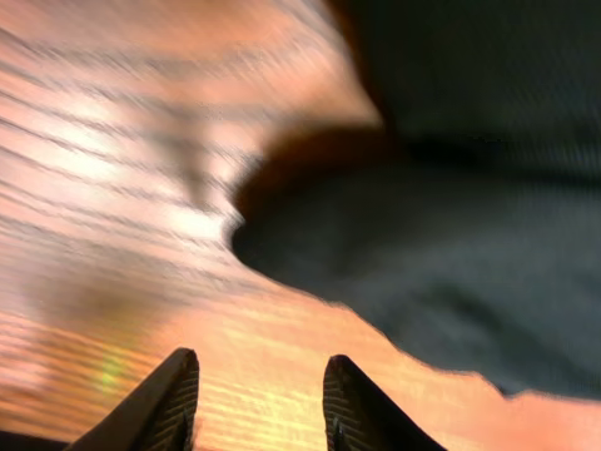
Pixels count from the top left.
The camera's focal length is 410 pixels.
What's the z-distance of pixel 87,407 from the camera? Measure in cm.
Approximately 16.5 centimeters

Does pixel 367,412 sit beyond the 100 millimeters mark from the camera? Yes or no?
No

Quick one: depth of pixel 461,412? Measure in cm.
Approximately 20.5 centimeters

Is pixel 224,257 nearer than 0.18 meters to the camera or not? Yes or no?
Yes

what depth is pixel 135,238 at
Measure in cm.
Approximately 11.3 centimeters

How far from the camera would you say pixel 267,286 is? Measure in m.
Approximately 0.132 meters

